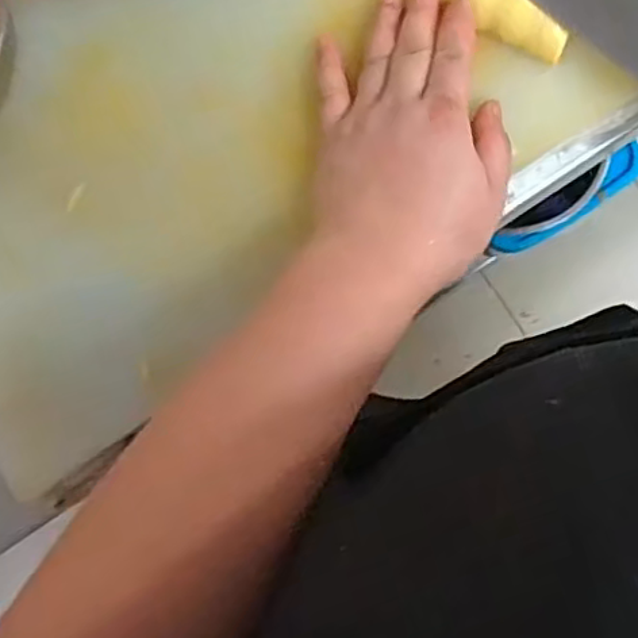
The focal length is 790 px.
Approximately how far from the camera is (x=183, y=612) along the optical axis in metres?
0.289

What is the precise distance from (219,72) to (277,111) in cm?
4.1

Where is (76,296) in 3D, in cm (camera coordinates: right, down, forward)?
(-12.8, -1.4, 45.2)

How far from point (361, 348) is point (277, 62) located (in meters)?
0.186

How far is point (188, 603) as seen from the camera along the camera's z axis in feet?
0.954

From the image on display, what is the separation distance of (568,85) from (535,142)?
0.124 ft

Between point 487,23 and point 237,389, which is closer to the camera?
point 237,389

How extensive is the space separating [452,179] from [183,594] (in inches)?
8.14

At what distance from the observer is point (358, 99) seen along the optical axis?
403 mm

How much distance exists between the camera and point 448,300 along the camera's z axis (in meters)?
1.284

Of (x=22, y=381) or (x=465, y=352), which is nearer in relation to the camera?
(x=22, y=381)

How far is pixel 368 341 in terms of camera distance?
1.154ft

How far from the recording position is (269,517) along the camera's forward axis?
1.026ft

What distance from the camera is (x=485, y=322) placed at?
126.2cm

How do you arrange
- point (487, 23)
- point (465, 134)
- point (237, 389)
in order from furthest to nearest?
point (487, 23) → point (465, 134) → point (237, 389)

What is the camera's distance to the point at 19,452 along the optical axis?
446 mm

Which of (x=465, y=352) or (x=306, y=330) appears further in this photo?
(x=465, y=352)

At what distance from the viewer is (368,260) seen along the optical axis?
35.7cm

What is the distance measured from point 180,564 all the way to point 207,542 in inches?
0.44

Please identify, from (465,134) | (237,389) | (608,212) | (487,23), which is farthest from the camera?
(608,212)

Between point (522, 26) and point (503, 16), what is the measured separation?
0.040ft

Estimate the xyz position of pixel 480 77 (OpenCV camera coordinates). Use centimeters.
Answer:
(9.2, -13.7, 42.9)

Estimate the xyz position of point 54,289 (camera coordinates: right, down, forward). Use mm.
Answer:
(-139, -18, 452)
